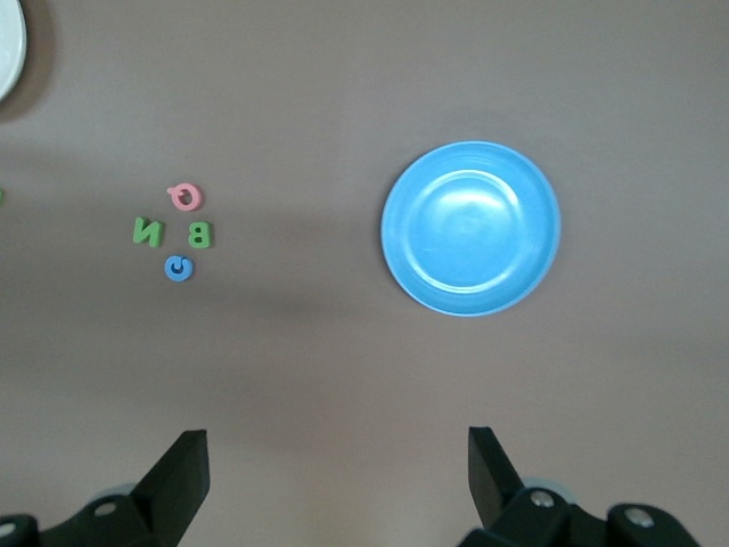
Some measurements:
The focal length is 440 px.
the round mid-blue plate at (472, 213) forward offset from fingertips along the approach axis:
35 centimetres
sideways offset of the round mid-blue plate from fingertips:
right by 13 centimetres
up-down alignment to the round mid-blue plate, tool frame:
up by 9 centimetres
